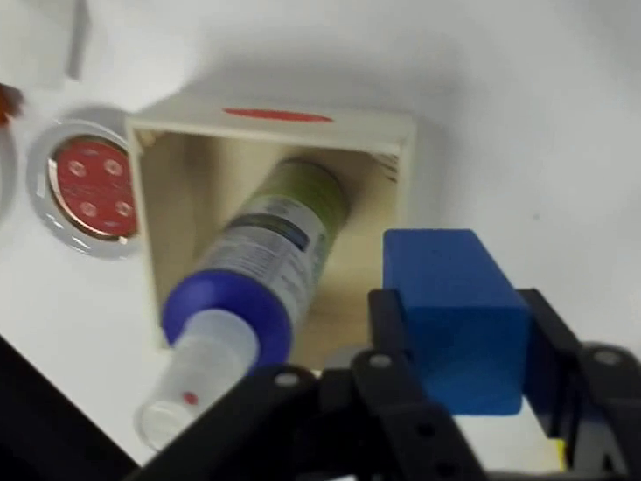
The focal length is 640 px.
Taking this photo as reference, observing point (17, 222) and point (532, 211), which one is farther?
point (17, 222)

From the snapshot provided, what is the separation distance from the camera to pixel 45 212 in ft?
1.325

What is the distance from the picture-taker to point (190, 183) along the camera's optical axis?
0.380 m

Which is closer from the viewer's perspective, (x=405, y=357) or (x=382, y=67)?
(x=405, y=357)

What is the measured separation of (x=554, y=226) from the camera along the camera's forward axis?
34.7cm

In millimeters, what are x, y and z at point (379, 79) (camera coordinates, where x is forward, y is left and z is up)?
(334, -31, 84)

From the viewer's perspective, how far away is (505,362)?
0.147m

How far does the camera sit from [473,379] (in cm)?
14.9

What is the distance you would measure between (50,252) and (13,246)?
2.7 cm

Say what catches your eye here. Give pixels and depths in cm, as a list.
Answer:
- purple-and-green spray bottle (268,253): 26.6 cm
- red-centred round tin (92,185): 39.0 cm
- blue block (456,273): 16.5 cm

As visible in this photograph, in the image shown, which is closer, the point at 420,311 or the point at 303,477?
the point at 303,477

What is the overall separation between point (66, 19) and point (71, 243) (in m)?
0.136

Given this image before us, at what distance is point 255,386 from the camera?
0.116 metres

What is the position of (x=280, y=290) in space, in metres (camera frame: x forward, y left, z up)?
(0.256, 0.016, -0.020)

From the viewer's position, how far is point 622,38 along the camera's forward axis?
300 millimetres

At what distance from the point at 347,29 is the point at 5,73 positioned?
18.7 centimetres

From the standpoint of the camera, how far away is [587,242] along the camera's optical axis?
347 mm

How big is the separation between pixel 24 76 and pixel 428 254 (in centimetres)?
27.7
